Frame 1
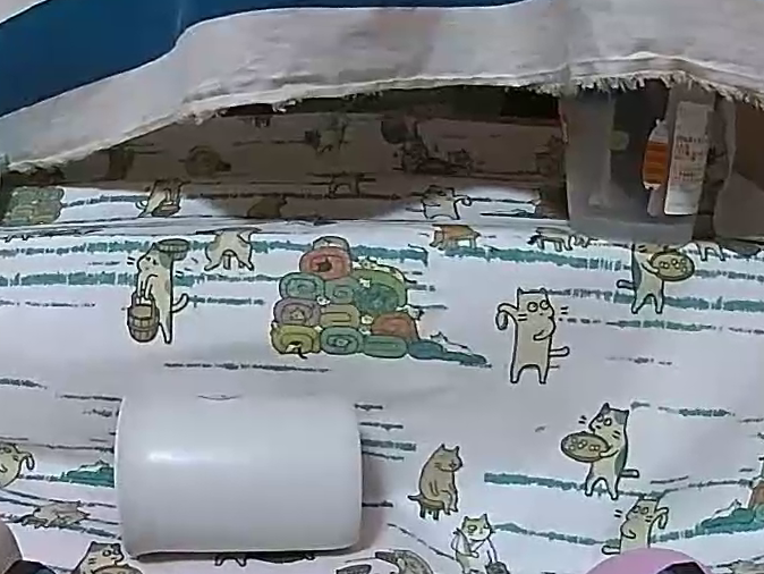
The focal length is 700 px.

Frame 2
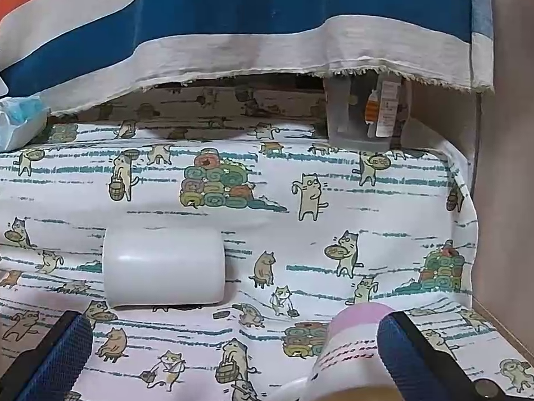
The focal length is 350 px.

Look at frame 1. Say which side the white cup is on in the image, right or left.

Left.

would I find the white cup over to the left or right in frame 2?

Left.

